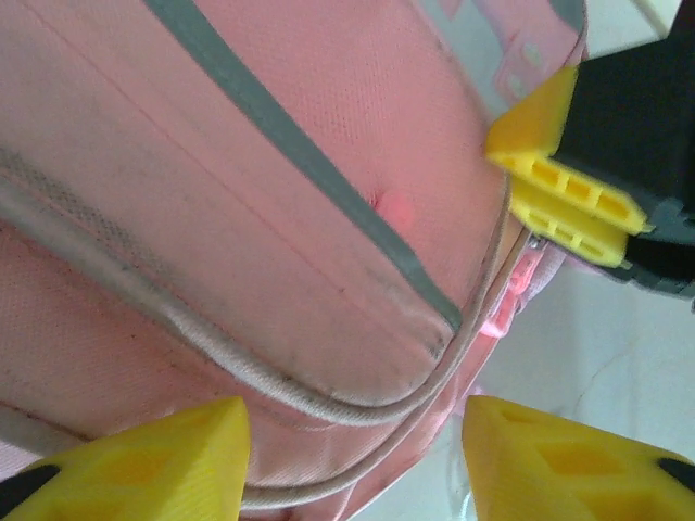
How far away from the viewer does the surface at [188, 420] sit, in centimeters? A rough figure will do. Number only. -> 8
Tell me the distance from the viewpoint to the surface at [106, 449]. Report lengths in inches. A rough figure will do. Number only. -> 3
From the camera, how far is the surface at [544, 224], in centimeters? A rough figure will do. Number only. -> 17
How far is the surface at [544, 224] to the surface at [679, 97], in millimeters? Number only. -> 61
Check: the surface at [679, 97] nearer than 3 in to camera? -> no
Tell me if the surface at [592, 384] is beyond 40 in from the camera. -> no
